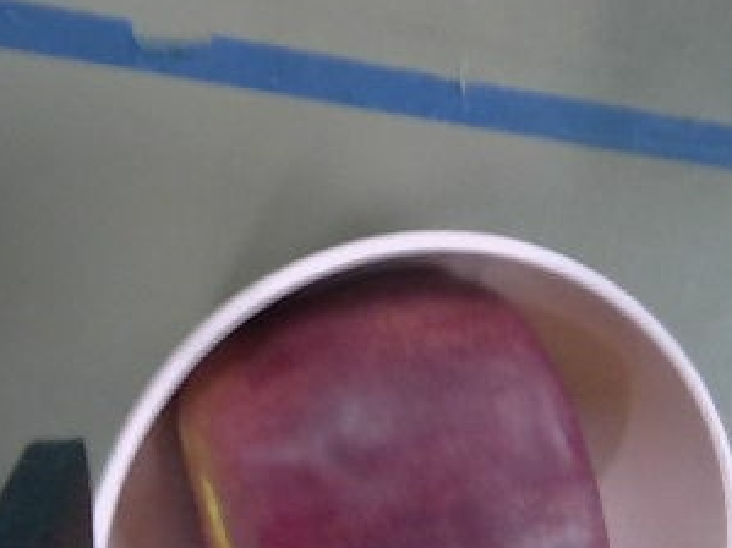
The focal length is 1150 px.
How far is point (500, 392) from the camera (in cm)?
19.5
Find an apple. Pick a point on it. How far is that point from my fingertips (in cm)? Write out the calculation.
Where the fingertips would meet: at (430, 479), depth ~ 15.9 cm
Apple: at (385, 456), depth ~ 19.0 cm
Ahead = object depth - fingertip depth = 19.0 - 15.9 = 3.1 cm
Right of the fingertips ~ -0.5 cm
Down from the fingertips ~ 0.4 cm
Total distance = sqrt(ahead**2 + right**2 + down**2) = sqrt(3.1**2 + (-0.5)**2 + 0.4**2) = 3.2 cm
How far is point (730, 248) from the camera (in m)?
0.267
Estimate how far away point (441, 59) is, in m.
0.248
